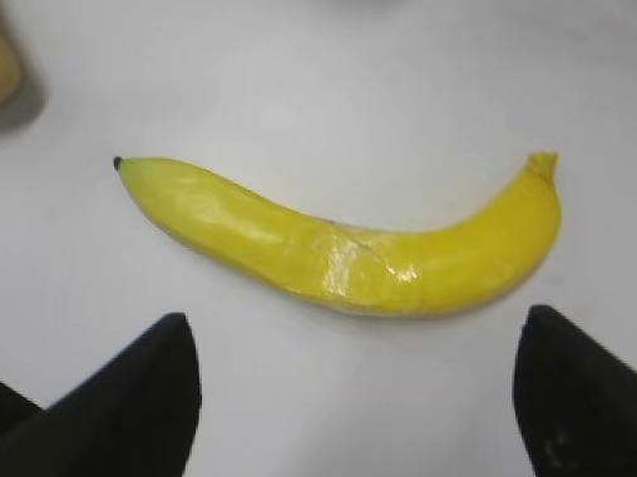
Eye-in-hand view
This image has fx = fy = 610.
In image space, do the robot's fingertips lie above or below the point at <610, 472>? The robot's fingertips appear above the point at <610, 472> in the photo.
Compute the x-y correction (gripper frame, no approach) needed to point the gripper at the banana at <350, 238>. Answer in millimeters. Move the gripper 1 millimeter to the left and 26 millimeters down.
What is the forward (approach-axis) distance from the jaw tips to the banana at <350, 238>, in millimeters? 114 millimeters along the approach axis.
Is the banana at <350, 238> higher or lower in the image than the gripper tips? In the image, the banana at <350, 238> appears higher than the gripper tips.
